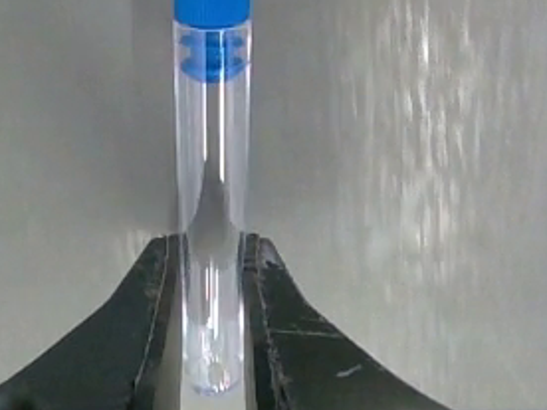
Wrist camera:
| camera proximity the spot at pixel column 357, row 353 vs the spot at pixel column 22, row 205 | The spot at pixel column 357, row 353 |
| estimated depth of the spot at pixel column 119, row 4 | 13.4 cm |
| distance camera to the spot at pixel column 94, row 240 | 15.4 cm |
| lens-to-spot at pixel column 137, row 74 distance | 14.0 cm |
| the spot at pixel column 209, row 353 depth from viewpoint | 15.4 cm |
